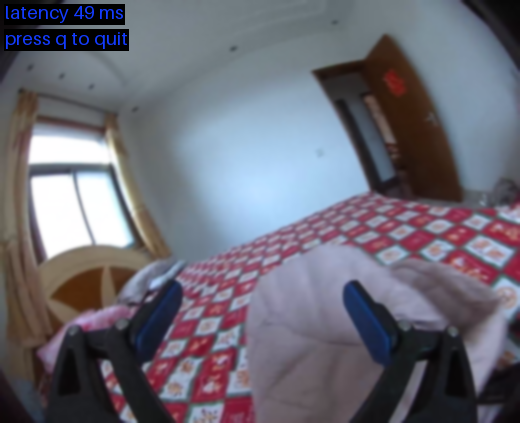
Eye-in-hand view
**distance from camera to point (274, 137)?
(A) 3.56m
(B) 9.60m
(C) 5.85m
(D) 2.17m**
D

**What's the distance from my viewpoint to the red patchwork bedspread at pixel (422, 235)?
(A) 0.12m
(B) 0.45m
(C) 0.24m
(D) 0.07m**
B

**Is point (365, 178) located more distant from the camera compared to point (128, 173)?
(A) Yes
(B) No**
A

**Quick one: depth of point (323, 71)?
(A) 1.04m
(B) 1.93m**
B

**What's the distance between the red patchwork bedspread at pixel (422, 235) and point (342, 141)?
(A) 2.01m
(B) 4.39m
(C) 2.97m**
A

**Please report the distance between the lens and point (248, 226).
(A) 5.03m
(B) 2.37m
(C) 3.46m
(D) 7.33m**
B

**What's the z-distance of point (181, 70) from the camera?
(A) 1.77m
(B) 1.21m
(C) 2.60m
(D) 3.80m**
A

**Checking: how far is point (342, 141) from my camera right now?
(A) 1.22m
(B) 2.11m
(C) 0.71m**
B

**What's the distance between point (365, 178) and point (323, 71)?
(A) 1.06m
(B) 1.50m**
B

